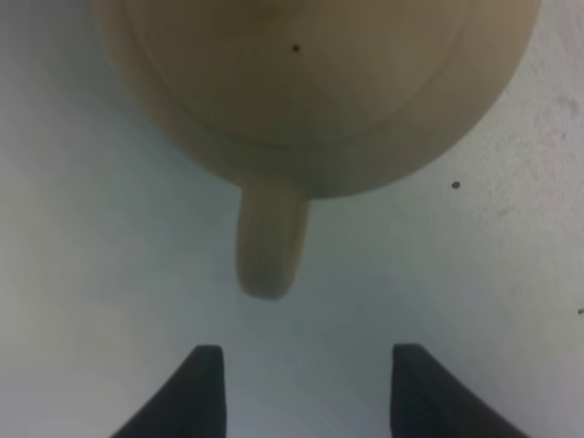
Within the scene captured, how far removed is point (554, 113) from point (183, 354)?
6.00 inches

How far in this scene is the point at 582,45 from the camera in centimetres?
14.9

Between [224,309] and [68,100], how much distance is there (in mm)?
88

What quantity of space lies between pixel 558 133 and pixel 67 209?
6.17 inches

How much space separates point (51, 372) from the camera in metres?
0.226

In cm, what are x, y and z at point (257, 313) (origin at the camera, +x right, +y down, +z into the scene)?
(-1.2, 3.5, 20.2)

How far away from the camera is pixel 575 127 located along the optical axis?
159 millimetres

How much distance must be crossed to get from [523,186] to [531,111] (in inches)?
0.91

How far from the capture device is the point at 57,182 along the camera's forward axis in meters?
0.184

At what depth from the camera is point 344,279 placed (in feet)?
0.627

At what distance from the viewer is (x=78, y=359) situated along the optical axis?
0.726 feet

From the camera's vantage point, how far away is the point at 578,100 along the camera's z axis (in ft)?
0.512

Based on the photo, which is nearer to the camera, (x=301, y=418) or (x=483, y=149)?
(x=483, y=149)

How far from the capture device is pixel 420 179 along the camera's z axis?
0.561ft

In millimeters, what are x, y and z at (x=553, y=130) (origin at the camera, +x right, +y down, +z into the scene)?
(75, -25, 160)

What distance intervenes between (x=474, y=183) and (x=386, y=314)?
0.056m

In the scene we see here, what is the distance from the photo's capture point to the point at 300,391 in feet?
0.711

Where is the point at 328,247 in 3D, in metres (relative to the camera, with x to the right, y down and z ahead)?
(0.012, 0.010, 0.186)

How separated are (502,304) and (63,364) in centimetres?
16.8
